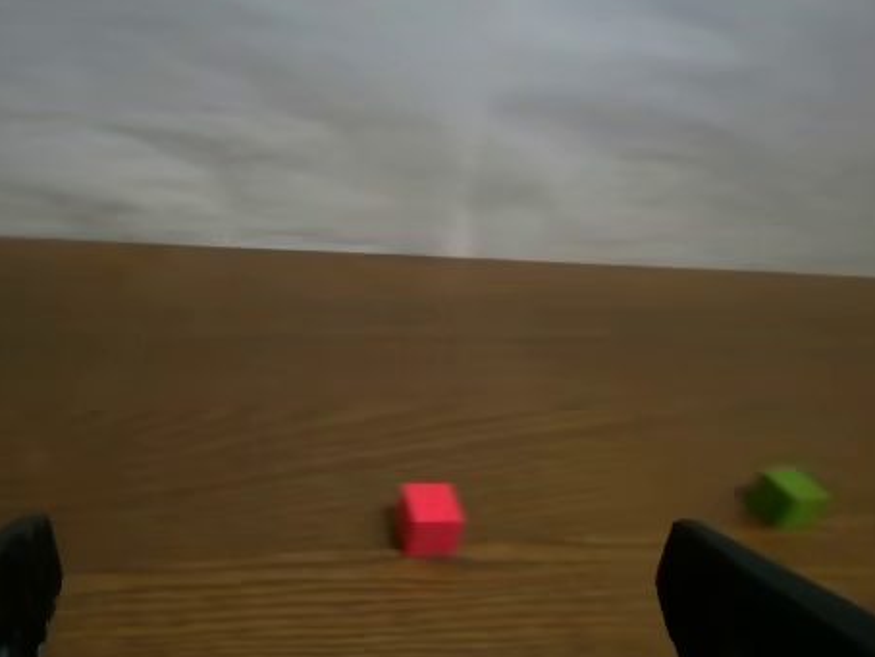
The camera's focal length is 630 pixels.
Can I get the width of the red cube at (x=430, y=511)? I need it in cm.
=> approx. 3.1cm
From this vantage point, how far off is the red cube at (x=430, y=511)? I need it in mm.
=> approx. 316mm
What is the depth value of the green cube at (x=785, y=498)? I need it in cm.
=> approx. 36.7cm
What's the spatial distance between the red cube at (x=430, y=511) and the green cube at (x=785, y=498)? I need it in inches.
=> approx. 8.8in
